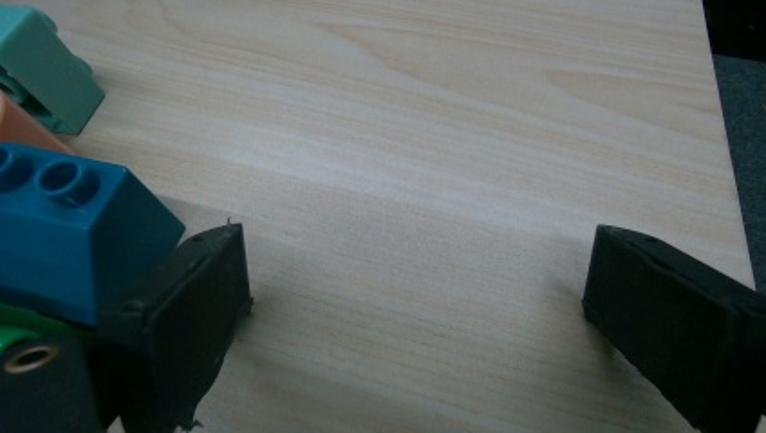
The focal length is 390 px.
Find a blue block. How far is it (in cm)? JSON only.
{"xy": [89, 230], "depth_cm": 7.8}
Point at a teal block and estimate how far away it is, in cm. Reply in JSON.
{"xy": [46, 76], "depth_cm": 11.4}
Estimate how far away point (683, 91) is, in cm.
13.5
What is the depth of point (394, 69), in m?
0.141
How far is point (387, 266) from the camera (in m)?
0.106
